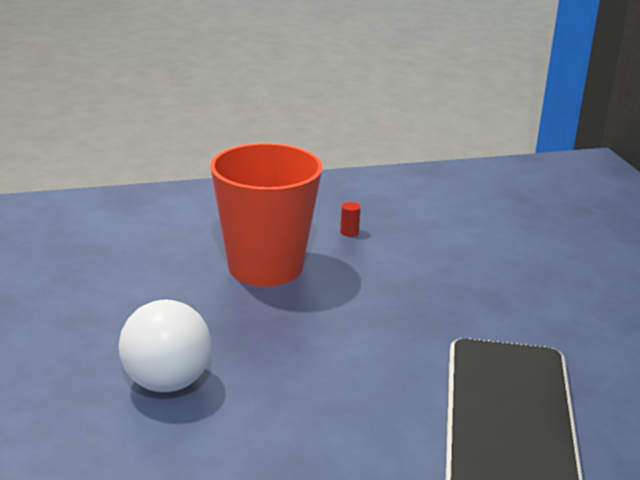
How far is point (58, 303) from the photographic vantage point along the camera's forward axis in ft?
2.25

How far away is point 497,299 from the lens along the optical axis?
0.71 metres

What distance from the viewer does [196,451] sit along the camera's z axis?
21.80 inches

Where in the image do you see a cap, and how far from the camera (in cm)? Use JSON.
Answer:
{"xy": [350, 219], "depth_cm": 78.3}

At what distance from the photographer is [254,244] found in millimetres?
694

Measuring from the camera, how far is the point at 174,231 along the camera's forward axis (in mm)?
788

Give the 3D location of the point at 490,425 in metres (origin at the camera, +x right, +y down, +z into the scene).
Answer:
(0.102, 0.111, 0.571)

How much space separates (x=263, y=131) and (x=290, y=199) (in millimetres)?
2454

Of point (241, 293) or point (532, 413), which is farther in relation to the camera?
point (241, 293)

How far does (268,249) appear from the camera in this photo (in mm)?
697

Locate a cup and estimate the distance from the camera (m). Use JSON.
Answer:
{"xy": [265, 213], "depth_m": 0.677}

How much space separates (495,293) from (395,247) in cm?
9.7

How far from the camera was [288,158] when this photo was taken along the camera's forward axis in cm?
73.5

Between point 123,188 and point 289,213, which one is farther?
point 123,188

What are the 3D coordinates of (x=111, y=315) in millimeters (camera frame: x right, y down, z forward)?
(-147, 53, 675)

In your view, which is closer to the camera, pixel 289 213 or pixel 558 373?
pixel 558 373

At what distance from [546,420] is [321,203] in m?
0.33

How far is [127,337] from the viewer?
1.894 ft

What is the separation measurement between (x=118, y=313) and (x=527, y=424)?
29.3cm
